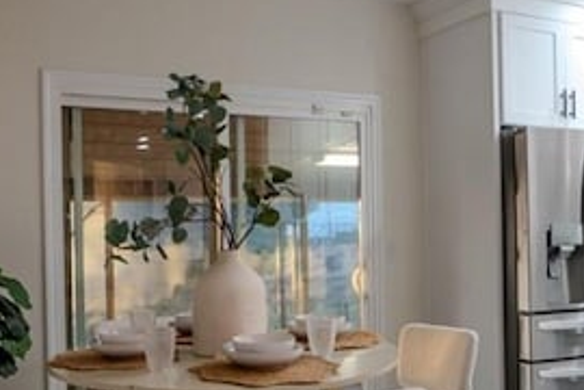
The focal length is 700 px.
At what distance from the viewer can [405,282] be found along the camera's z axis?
13.9 ft

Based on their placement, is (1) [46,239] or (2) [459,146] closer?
(1) [46,239]

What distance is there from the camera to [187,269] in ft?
12.2

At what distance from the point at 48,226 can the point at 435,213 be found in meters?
2.22

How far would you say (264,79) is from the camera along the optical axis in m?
3.95

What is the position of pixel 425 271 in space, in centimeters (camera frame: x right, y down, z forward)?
(82, 48, 429)

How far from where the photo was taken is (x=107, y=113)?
360 centimetres

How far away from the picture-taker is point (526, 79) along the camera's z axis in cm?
393

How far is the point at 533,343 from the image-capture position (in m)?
3.66

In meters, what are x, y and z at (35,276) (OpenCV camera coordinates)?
(-1.24, 0.40, 3.34)

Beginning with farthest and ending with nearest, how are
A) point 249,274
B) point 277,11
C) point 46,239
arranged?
1. point 277,11
2. point 46,239
3. point 249,274

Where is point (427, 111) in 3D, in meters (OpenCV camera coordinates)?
(0.84, -0.51, 4.34)

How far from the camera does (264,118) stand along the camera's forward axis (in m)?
3.99

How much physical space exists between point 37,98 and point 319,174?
160cm

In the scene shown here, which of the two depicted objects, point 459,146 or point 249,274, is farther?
point 459,146

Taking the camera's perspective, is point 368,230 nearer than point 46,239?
No

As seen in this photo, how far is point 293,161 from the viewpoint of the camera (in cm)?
405

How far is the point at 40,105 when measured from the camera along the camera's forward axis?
3.42 metres

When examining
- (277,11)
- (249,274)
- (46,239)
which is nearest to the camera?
(249,274)

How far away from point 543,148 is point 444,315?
3.68 ft

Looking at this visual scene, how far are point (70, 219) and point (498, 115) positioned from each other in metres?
2.34

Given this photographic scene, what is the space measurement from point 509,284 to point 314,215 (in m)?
1.16

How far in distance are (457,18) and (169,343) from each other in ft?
9.47
